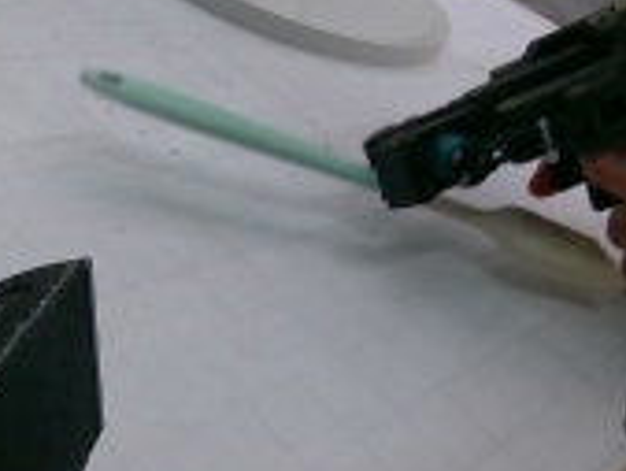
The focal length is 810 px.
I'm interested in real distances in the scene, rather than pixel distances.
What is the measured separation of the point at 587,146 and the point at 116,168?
15.5cm

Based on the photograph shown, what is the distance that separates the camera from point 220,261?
0.818 feet

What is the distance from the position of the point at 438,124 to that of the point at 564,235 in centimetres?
10.8

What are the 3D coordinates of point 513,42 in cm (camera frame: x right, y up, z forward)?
(14.0, 13.5, 57.8)

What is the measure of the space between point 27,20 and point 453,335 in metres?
0.22

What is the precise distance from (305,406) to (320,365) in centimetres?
1.8

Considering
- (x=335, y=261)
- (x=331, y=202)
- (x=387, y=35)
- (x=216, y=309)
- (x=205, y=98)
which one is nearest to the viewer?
(x=216, y=309)

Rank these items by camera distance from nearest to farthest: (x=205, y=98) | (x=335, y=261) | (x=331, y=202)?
(x=335, y=261)
(x=331, y=202)
(x=205, y=98)

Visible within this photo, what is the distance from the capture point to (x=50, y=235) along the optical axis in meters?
0.23

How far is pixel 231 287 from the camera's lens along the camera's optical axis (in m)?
0.24

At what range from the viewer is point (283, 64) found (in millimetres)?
394

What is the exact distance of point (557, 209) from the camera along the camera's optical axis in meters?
0.38

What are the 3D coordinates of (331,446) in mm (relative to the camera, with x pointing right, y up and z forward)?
(5, -54, 204)

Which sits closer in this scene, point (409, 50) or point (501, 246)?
point (501, 246)

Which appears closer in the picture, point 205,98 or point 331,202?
point 331,202

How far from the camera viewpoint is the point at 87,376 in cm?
10.7

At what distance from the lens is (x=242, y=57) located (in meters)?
0.38

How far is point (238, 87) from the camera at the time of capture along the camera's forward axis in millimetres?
356

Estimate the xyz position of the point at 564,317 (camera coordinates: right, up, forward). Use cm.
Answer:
(9.3, -3.0, 29.8)

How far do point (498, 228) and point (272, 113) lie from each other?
106 millimetres

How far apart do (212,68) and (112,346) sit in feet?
0.61

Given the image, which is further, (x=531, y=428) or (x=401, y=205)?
(x=401, y=205)

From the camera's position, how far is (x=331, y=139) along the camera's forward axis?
346 mm
